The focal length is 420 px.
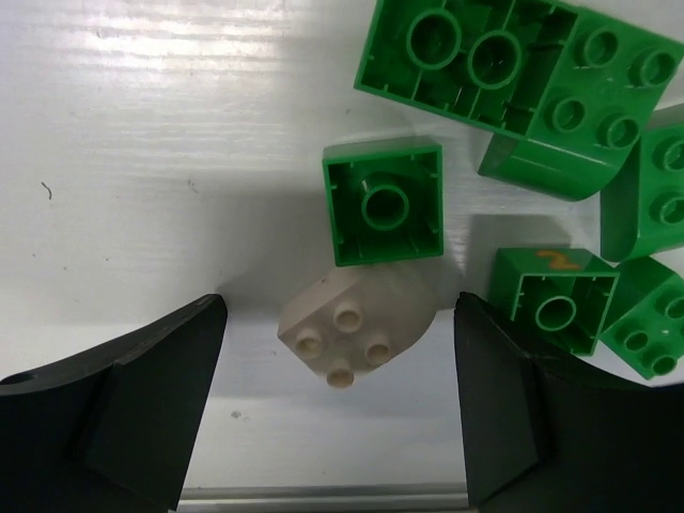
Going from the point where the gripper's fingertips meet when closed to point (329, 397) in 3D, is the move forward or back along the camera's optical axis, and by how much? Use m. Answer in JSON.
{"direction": "forward", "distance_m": 0.022}

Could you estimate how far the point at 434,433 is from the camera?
182 mm

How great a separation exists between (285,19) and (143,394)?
10.4cm

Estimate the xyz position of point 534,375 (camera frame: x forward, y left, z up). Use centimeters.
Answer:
(7.9, -3.7, -2.2)

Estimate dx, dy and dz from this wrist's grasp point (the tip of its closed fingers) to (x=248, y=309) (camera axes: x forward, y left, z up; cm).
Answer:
(0.3, 2.8, -0.1)

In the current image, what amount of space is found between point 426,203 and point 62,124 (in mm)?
111

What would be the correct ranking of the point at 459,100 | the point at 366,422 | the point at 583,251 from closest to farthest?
the point at 459,100
the point at 583,251
the point at 366,422

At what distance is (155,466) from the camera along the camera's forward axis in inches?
4.00

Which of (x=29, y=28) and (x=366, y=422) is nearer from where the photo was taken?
(x=29, y=28)

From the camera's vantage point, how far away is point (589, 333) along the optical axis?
0.136m

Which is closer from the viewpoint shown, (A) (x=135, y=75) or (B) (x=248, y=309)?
(A) (x=135, y=75)

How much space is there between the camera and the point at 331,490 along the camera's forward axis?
19.5 centimetres

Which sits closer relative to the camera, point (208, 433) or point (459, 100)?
point (459, 100)

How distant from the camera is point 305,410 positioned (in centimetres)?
17.4

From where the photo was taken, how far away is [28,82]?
0.391ft

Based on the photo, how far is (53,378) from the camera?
76mm

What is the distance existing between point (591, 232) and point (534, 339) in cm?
6.7

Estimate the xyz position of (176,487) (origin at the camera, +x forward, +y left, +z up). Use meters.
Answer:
(0.113, 0.045, -0.062)

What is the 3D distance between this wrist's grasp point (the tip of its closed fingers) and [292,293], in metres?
0.013

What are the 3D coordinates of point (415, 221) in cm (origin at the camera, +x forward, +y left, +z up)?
(12.3, -2.1, 1.1)

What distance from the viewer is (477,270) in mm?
149

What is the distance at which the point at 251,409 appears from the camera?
17.3cm

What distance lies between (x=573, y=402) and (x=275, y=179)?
102 millimetres

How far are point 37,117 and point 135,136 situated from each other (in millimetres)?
28

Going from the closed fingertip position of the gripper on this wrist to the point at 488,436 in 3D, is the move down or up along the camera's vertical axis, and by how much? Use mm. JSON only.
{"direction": "down", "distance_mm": 28}

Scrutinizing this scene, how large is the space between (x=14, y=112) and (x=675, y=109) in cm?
19.6

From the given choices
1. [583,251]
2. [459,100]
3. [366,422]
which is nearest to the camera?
[459,100]
